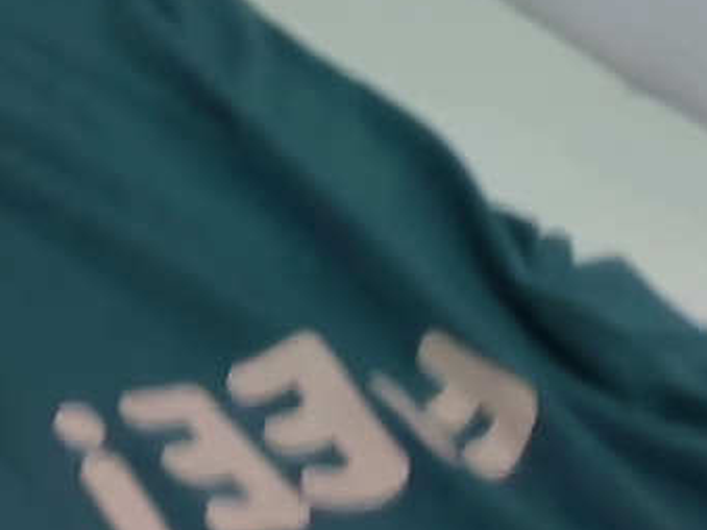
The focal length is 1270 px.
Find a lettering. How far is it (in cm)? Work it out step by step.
Location: (301, 443)
Edges: (267, 350), (375, 506)
Size in the image = sqrt((375 - 267)^2 + (506 - 350)^2) = 190 px
True size ≈ 5.6 cm
Depth = focal length * true size / size in the image = 1270 * 5.6 / 190 = 37.4 cm
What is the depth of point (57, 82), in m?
0.489
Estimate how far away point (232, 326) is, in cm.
37.5
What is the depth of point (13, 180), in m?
0.401
